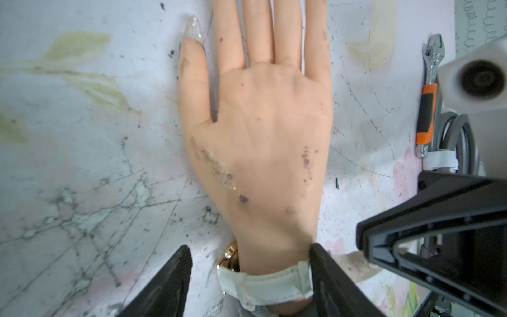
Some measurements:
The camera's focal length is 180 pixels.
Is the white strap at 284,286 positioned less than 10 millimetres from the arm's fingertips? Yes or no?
no
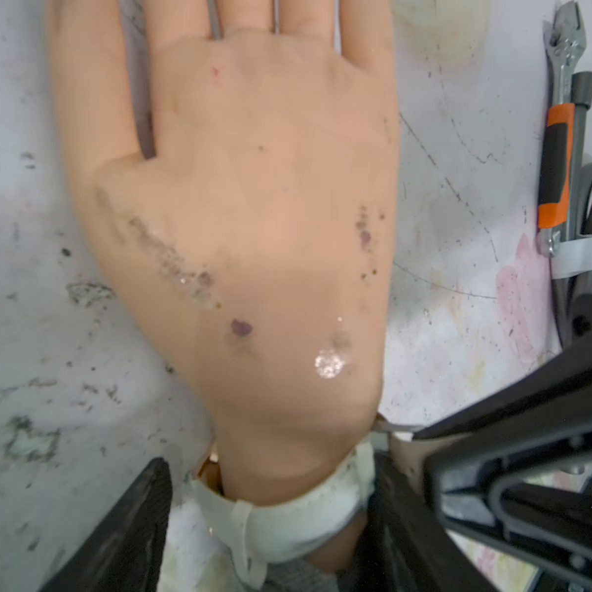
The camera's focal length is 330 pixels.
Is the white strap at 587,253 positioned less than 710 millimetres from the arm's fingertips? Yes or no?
yes
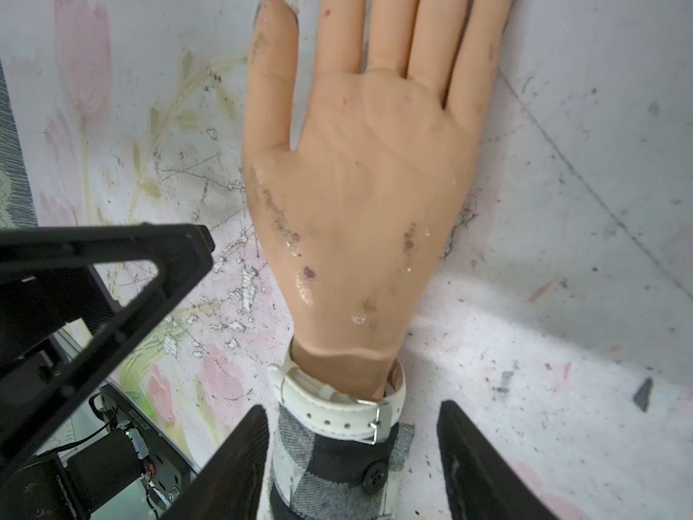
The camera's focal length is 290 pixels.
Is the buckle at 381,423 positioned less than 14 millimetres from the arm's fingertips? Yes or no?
no
